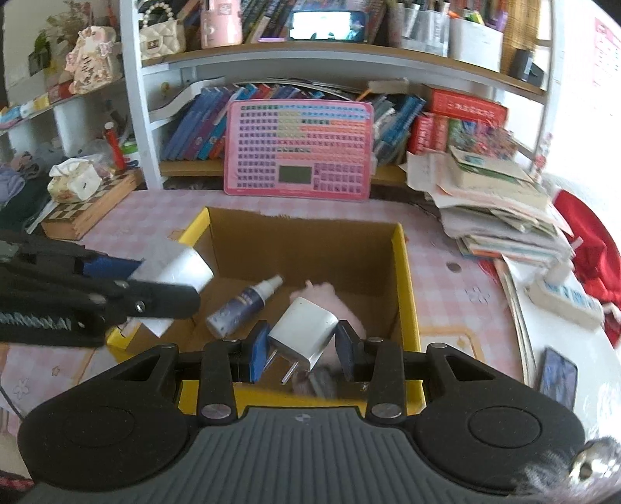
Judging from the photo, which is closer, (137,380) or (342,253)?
(137,380)

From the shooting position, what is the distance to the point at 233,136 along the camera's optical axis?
59.0cm

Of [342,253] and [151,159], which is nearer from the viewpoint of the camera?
[342,253]

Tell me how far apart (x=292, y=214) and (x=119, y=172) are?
51.4 cm

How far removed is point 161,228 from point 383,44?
599mm

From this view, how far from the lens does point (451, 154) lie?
1.737 feet

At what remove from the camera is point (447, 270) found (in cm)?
43.2

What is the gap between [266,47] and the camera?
18.44 inches

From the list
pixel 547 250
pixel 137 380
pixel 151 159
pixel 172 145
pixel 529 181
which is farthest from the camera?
pixel 172 145

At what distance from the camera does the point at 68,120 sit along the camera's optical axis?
66.2 cm

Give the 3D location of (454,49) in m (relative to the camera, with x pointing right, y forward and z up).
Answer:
(0.301, 0.393, 0.407)

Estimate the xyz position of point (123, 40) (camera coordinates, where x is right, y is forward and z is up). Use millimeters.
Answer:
(-397, 422, 492)

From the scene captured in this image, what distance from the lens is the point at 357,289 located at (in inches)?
14.98

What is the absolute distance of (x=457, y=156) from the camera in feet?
1.642

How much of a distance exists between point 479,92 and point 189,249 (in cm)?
92.6

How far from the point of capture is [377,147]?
24.63 inches

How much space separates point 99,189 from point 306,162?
1.702ft

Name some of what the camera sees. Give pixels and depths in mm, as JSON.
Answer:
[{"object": "spray bottle", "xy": [245, 306], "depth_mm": 337}, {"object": "pink keyboard toy", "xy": [299, 147], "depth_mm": 584}, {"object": "large charger", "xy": [175, 268], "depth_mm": 149}, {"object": "small white charger", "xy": [305, 335], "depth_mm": 132}, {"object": "box", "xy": [406, 279], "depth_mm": 249}]
